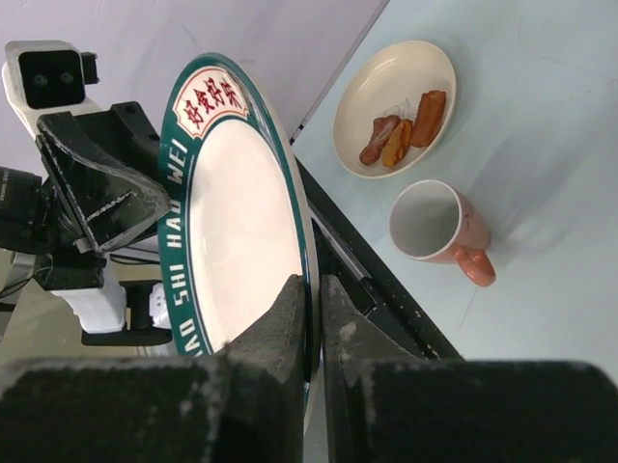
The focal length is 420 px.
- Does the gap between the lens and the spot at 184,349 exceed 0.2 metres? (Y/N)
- Y
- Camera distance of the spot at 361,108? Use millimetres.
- 627 millimetres
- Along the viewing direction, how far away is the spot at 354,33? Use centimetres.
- 73.3 centimetres
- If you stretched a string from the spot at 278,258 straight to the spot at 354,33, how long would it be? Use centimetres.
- 65.6 centimetres
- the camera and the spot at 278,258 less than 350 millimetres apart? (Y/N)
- Y
